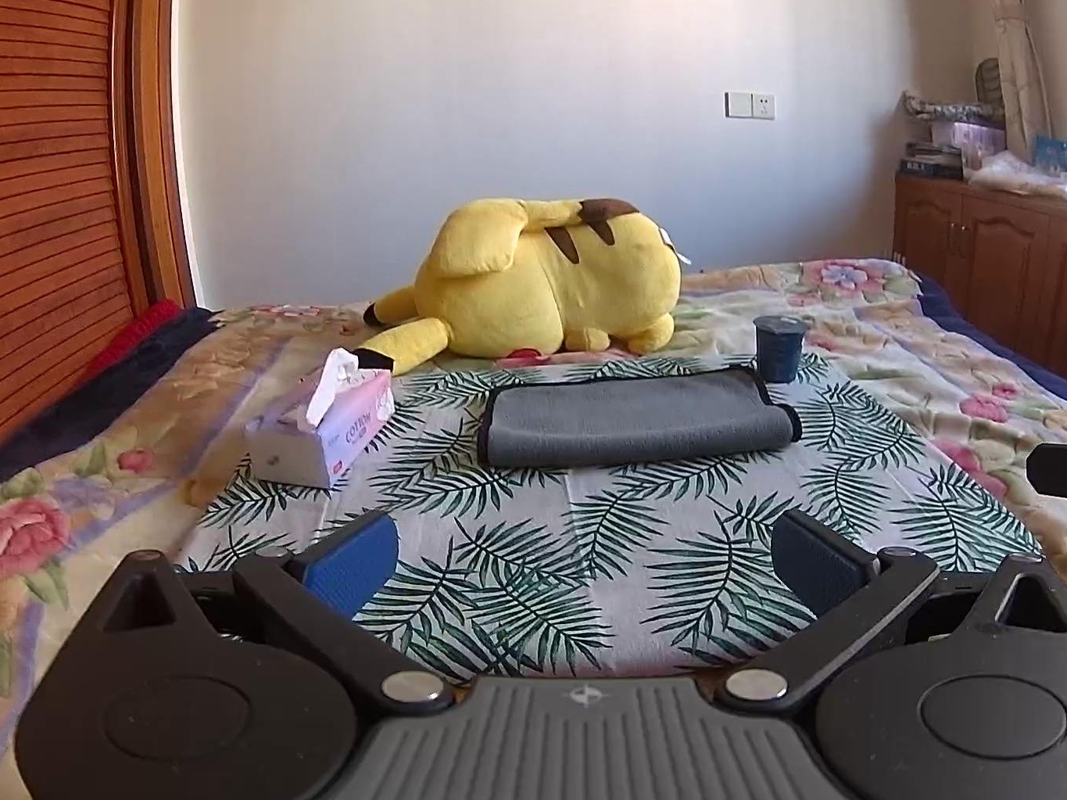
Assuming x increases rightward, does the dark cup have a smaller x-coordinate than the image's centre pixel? no
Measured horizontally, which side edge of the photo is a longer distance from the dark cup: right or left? left
